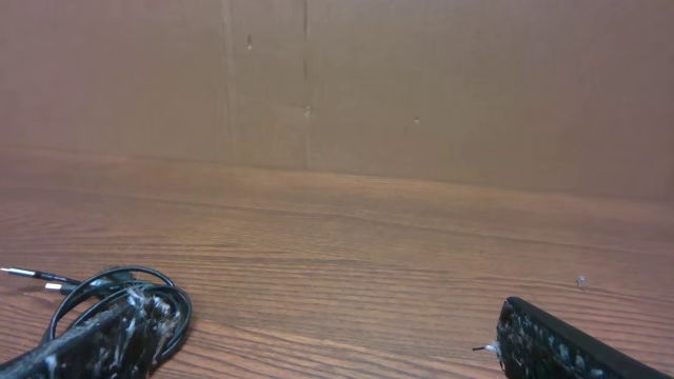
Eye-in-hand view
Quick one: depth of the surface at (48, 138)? 71.5 centimetres
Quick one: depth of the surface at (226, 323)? 32.0 centimetres
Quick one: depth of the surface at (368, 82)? 55.8 centimetres
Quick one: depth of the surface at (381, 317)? 32.6 centimetres
